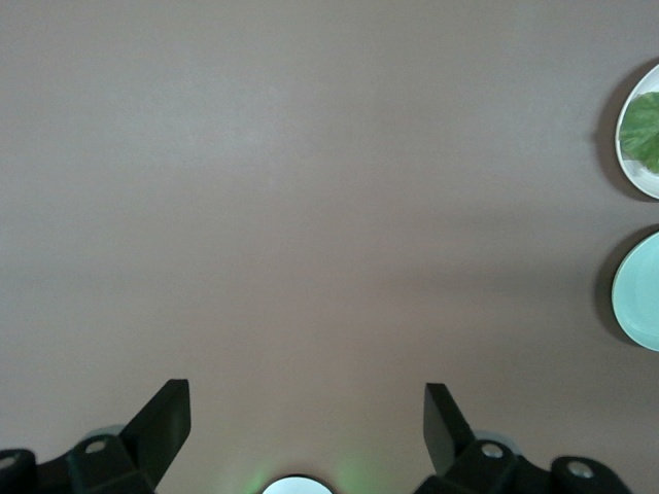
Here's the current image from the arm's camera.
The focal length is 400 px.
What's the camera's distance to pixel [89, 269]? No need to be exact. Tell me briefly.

Close to 63 centimeters.

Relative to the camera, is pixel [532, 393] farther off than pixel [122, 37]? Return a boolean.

true

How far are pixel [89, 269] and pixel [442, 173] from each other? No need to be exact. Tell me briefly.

About 57 centimeters.

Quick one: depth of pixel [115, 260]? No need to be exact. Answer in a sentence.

It's about 63 centimeters away.

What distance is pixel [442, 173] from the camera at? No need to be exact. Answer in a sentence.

The depth is 58 centimeters.

